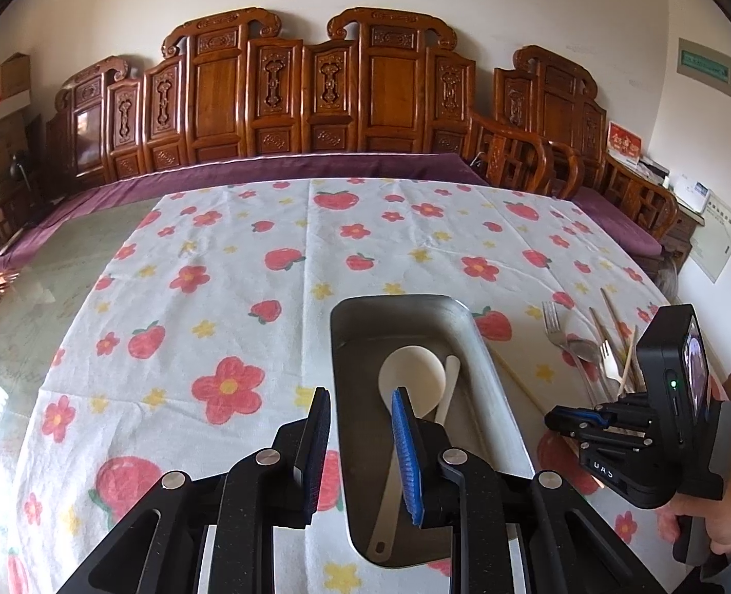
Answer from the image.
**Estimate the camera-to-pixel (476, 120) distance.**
1052 millimeters.

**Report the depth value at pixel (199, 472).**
192 millimeters.

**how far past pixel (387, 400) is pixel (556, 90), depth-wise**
809 millimeters.

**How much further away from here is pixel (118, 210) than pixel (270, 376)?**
272 millimeters.

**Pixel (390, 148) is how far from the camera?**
1173 millimeters.

